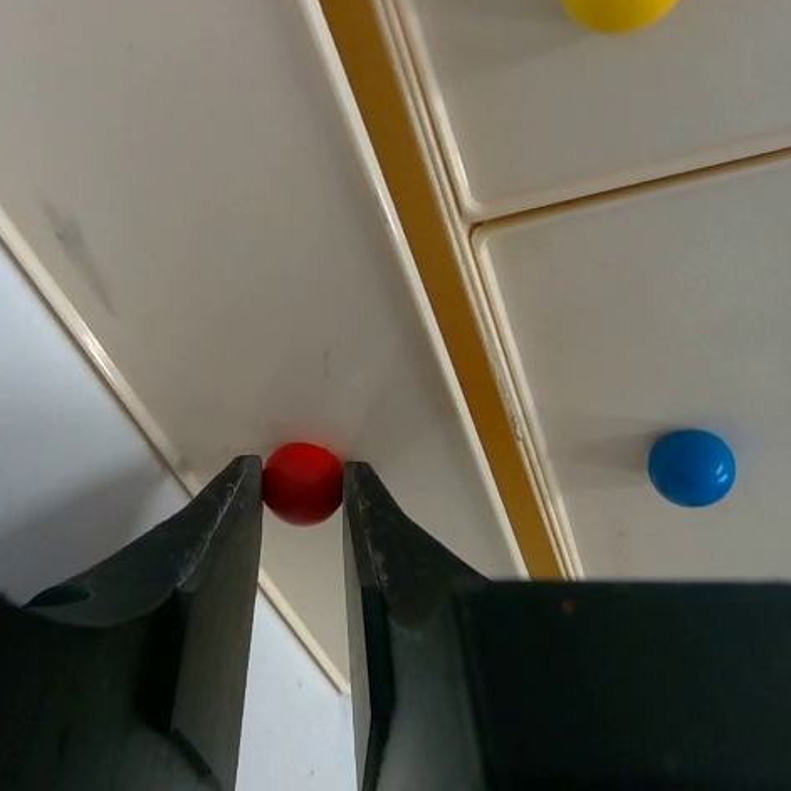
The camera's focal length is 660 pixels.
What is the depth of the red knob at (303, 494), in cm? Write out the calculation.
Physical span ≈ 1.9 cm
Edges: (303, 442), (303, 524)
Span in the image = 524 - 442 = 82 px
Distance from the camera = focal length × physical span / span in the image = 660 × 1.9 / 82 = 15.3 cm
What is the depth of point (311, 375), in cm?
15.0
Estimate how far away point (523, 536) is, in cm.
19.1
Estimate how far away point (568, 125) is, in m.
0.120
